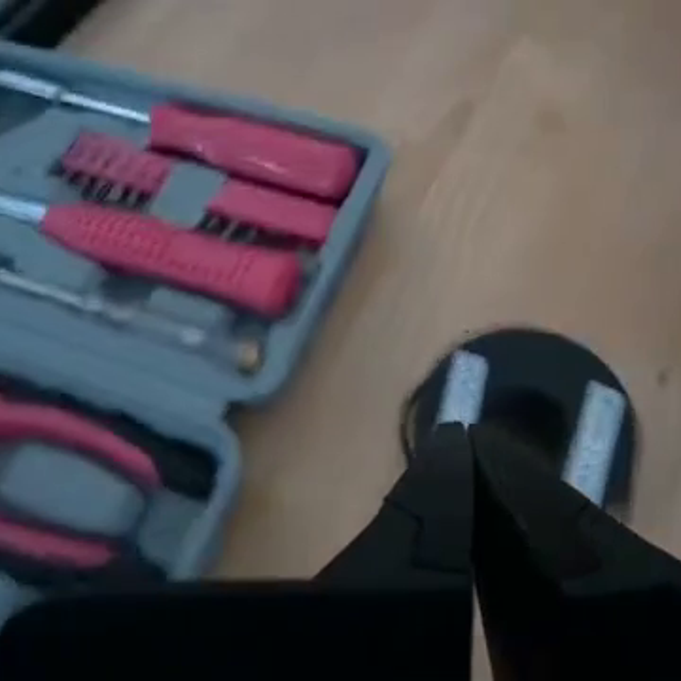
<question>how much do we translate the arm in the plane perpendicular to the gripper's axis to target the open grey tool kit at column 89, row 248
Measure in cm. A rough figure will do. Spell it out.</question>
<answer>thirteen centimetres left, one centimetre up</answer>
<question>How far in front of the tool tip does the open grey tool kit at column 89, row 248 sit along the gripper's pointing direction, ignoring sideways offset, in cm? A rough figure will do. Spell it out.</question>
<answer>thirteen centimetres</answer>
